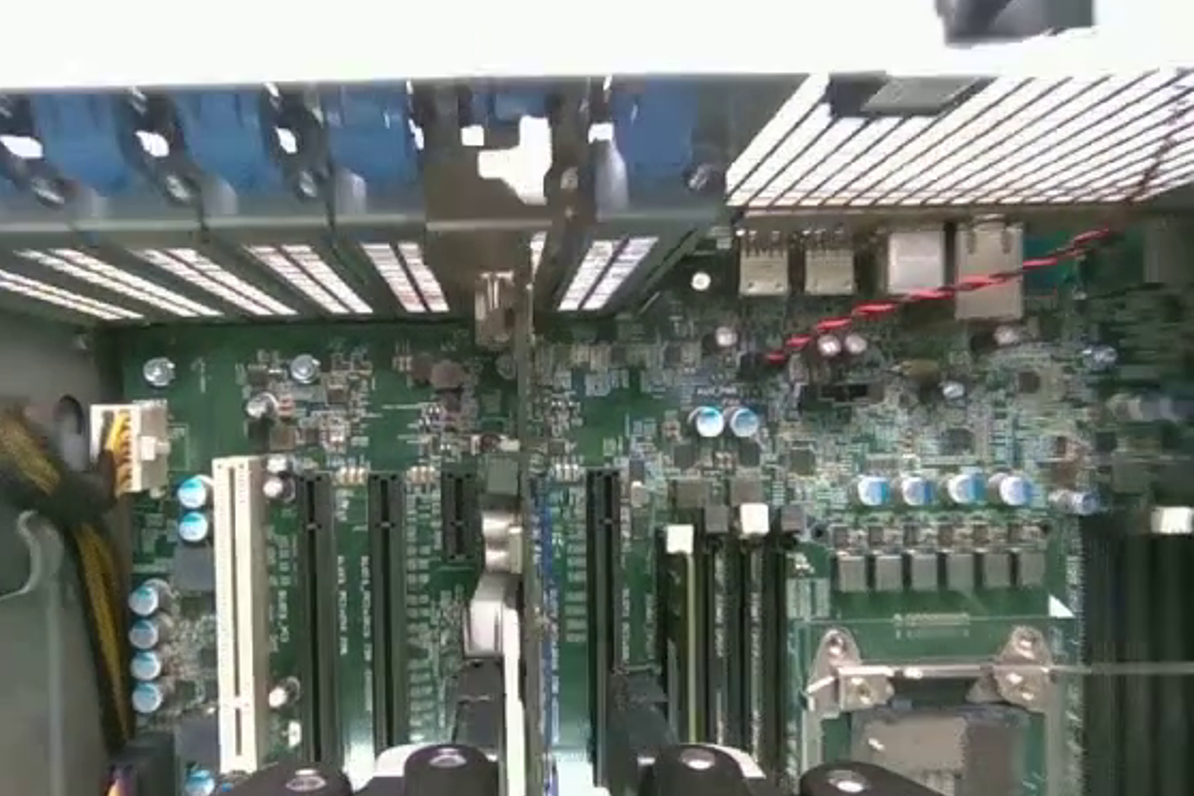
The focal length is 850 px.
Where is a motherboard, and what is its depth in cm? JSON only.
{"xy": [812, 512], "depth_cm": 24.2}
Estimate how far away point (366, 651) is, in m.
0.240
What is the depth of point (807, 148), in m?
0.156
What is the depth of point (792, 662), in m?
0.242
